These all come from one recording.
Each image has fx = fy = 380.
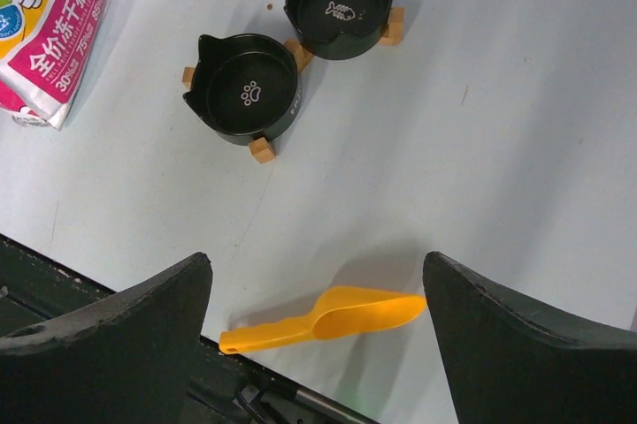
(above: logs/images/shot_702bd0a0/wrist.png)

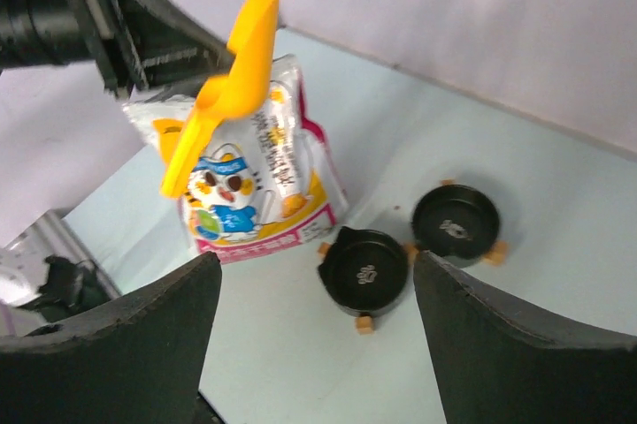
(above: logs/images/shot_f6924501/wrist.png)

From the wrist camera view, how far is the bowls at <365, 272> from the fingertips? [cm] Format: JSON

{"result_cm": 44.5}

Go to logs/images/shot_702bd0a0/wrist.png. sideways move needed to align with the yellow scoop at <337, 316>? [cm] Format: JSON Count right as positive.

{"right_cm": 2.2}

